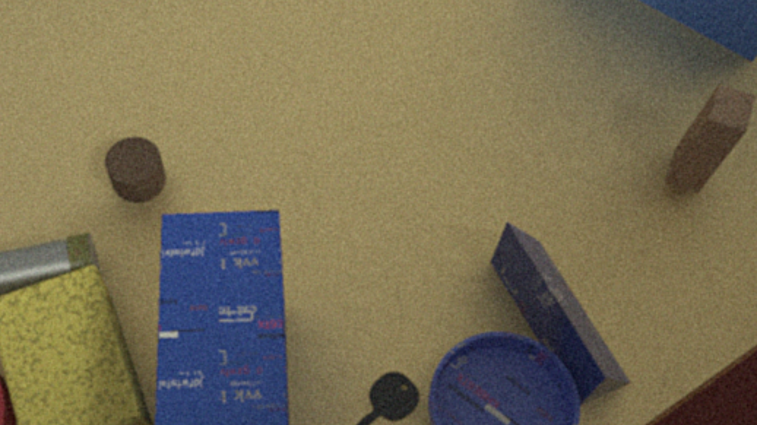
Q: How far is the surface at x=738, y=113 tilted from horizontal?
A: 0°.
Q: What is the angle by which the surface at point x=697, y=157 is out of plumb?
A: 0°.
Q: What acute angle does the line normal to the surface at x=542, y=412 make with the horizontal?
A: 90°.
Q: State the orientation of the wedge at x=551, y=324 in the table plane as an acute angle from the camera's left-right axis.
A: 63°.
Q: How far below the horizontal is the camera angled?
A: 59°.
